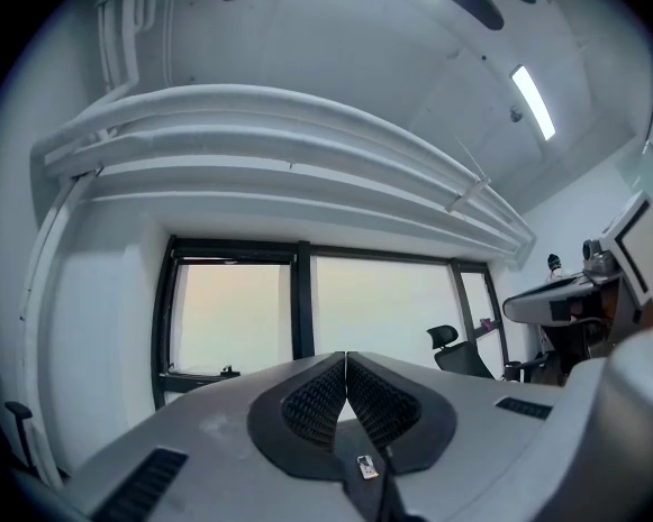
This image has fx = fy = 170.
What's the distance from my viewpoint to the spot at pixel (393, 253)? Measure in inches. Answer in a sentence.
The spot at pixel (393, 253) sits 55.1 inches from the camera.
nearer the camera? the spot at pixel (296, 230) or the spot at pixel (490, 256)
Answer in a sentence.
Between the spot at pixel (296, 230) and the spot at pixel (490, 256), the one that comes first in depth is the spot at pixel (296, 230).
Find the real distance, not the image one, between the spot at pixel (378, 321) and the spot at pixel (490, 256). Measure in inches. Answer in a sentence.
The actual distance between the spot at pixel (378, 321) and the spot at pixel (490, 256) is close to 74.9 inches.
Would you say the spot at pixel (375, 250) lies more than 100 inches from where the camera is?
no
Compute the norm of the vector from the spot at pixel (252, 198) to the spot at pixel (413, 145). Measure in inches. Answer in a sentence.
The straight-line distance between the spot at pixel (252, 198) and the spot at pixel (413, 145) is 35.3 inches.
what depth is the spot at pixel (378, 321) at
Measure in inches. Answer in a sentence.
The spot at pixel (378, 321) is at a depth of 45.5 inches.
How much further from the lens than the spot at pixel (413, 145) is the spot at pixel (252, 198)? Measure in inches. Answer in a sentence.
Taking the spot at pixel (413, 145) as the reference, the spot at pixel (252, 198) is farther away by 8.0 inches.
